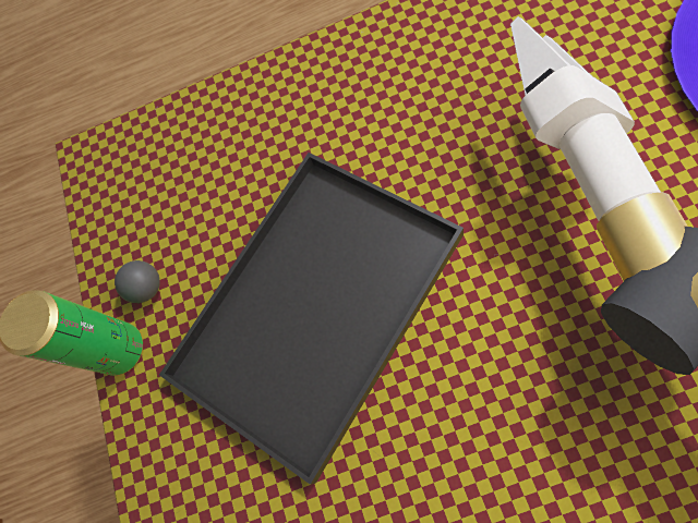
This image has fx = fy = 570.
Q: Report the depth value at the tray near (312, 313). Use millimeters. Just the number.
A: 539
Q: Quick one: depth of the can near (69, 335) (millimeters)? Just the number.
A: 458
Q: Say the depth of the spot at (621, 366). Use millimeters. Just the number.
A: 475
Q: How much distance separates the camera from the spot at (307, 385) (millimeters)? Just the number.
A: 519
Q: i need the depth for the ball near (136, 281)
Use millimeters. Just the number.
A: 546
